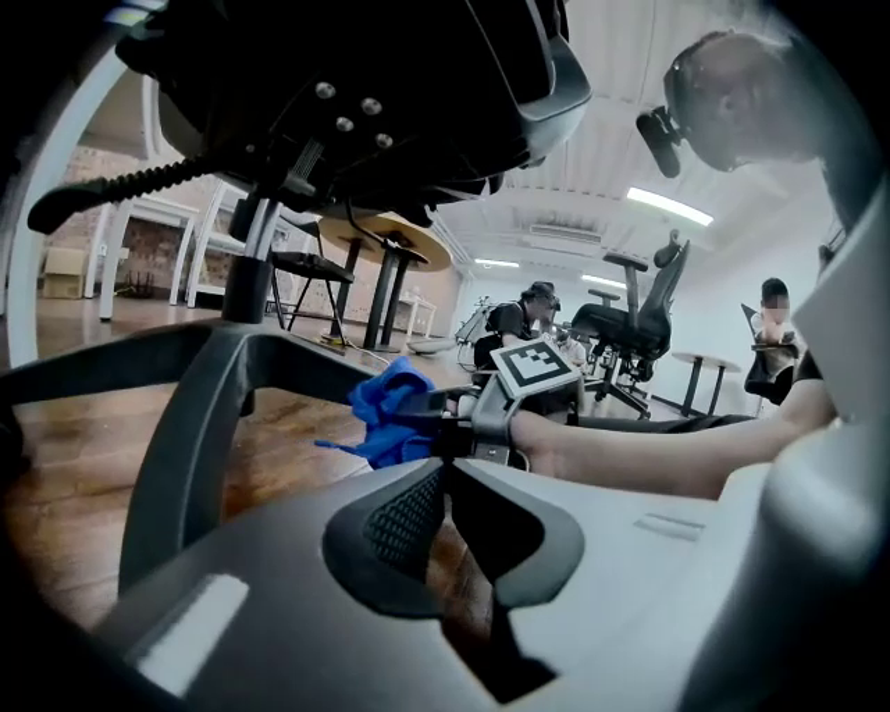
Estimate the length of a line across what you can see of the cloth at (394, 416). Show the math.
Real size: about 10.7 cm
Edge pixels: (366, 459), (422, 376)
Apparent size = sqrt((422 - 366)^2 + (459 - 376)^2) = 100 px
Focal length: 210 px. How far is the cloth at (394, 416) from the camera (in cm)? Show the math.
Depth = focal length * real size / apparent size = 210 * 10.7 / 100 = 22.5 cm
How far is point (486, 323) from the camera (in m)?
1.467
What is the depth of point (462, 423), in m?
0.181
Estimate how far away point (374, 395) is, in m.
0.221
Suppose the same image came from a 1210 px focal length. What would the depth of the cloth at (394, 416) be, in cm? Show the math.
Depth = focal length * real size / apparent size = 1210 * 10.7 / 100 = 129.5 cm
